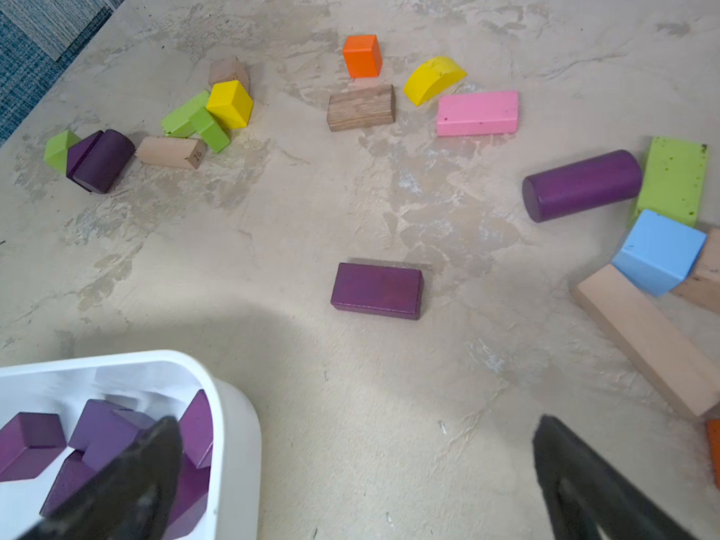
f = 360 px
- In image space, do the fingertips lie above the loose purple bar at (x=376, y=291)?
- No.
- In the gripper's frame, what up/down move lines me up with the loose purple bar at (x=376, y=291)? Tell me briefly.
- Shift 5 centimeters down.
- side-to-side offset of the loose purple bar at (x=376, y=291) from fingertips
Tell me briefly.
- From here, 1 centimeter to the right.
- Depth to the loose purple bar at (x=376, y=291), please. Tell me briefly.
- Depth: 24 centimeters.
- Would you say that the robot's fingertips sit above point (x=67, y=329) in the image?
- No.
